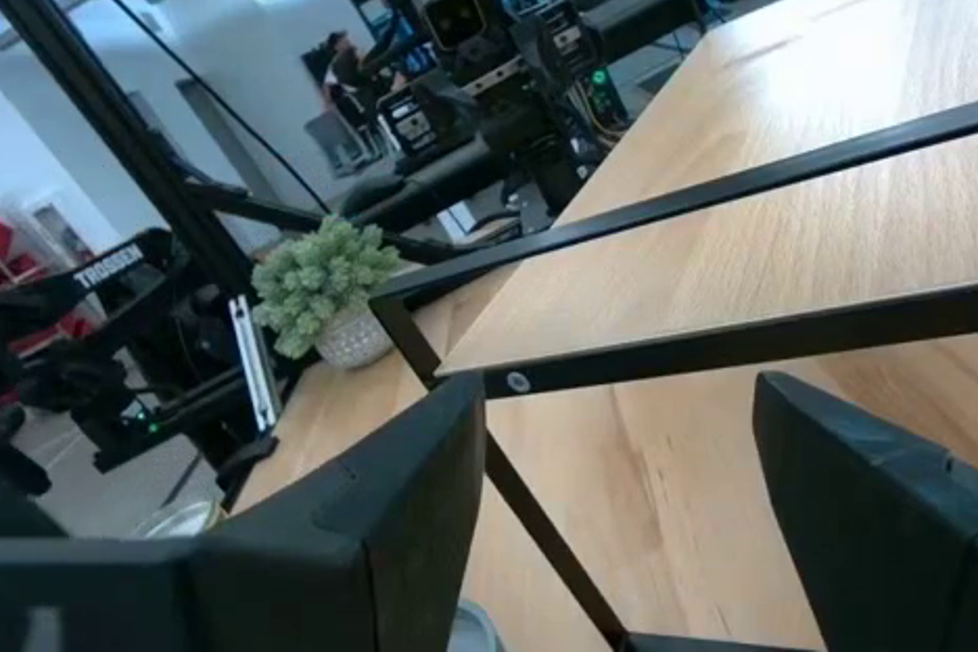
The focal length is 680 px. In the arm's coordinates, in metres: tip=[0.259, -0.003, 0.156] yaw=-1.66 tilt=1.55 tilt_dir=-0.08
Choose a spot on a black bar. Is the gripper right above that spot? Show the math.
Black bar: at (517, 496)
Going straight down, the gripper lands at: (693, 514)
Offset right in the image: about -0.071 m
Offset up in the image: about 0.100 m
Image right, in the arm's axes = (cos(yaw), sin(yaw)) = (cos(-1.66), sin(-1.66)) = (-0.089, -0.996)
Image up, in the arm's axes = (-sin(yaw), cos(yaw)) = (0.996, -0.089)
Move = offset right * image right + offset up * image up = -0.071 * (-0.089, -0.996) + 0.100 * (0.996, -0.089) = (0.106, 0.062) m
Goal = tip + move = (0.259, -0.003) + (0.106, 0.062) = (0.365, 0.059) m
Length of the move = sqrt(0.106^2 + 0.062^2) = 0.123 m
Lined up (within 0.02 m)? 0.123 >= 0.02, so no
